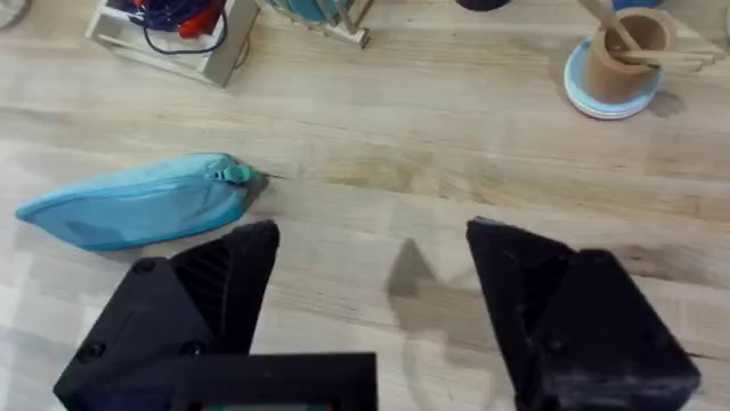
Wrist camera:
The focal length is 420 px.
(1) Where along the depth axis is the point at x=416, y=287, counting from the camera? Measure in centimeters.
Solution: 40.3
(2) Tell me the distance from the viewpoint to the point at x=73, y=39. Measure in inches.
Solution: 22.5
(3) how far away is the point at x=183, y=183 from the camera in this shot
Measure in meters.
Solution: 0.388
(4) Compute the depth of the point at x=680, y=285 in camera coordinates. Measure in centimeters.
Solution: 35.2
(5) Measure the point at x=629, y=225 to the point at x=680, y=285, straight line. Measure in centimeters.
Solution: 6.2
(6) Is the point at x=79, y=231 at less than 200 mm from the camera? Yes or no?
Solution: No.
